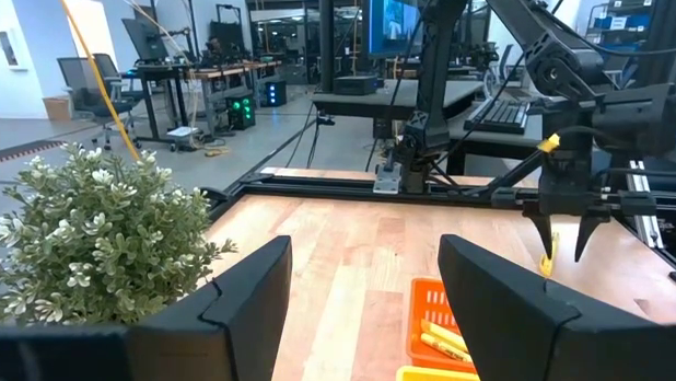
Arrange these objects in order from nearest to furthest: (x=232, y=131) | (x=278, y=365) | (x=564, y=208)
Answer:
(x=278, y=365)
(x=564, y=208)
(x=232, y=131)

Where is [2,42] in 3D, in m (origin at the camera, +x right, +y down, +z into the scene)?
(-4.365, -1.929, 4.555)

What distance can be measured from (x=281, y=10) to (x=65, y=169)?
17.547ft

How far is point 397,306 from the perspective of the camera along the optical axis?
440 mm

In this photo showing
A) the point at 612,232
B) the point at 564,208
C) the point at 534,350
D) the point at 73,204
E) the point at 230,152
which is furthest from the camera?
the point at 230,152

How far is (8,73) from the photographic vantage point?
468.3 centimetres

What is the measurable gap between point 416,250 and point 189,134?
401.1 cm

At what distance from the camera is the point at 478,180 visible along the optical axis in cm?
79.6

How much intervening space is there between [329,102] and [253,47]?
4427mm

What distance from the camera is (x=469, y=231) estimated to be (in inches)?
24.06

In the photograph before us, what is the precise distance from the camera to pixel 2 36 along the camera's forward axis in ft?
14.879

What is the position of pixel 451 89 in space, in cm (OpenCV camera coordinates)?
(40.8, -36.5, 127.6)

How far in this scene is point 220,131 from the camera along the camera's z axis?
467.0 cm

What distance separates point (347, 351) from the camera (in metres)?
0.375

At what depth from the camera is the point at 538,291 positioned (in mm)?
69

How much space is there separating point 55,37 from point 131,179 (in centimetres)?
604.4

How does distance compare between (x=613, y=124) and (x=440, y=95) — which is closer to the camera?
(x=613, y=124)

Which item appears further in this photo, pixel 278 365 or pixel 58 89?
pixel 58 89

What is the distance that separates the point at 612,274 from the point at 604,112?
23.8cm

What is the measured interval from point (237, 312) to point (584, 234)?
52.8 cm

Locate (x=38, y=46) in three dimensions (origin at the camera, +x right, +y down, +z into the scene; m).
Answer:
(-3.982, -1.913, 4.643)

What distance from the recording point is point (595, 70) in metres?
0.426
